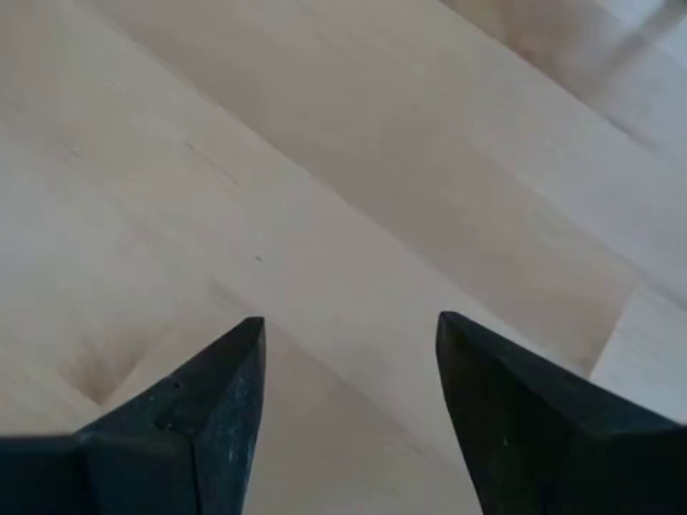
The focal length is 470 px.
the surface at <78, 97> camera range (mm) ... 146
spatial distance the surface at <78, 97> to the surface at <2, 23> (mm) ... 38
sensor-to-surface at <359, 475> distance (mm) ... 133
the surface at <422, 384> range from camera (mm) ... 144
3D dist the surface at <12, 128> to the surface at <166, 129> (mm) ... 48
